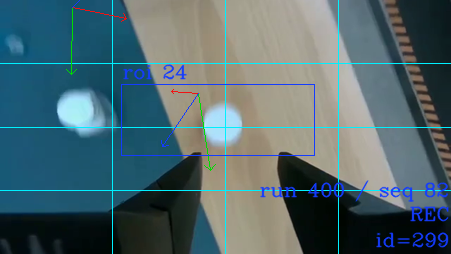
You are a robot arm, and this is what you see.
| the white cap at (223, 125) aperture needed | 36 mm. |
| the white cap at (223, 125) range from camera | 210 mm. |
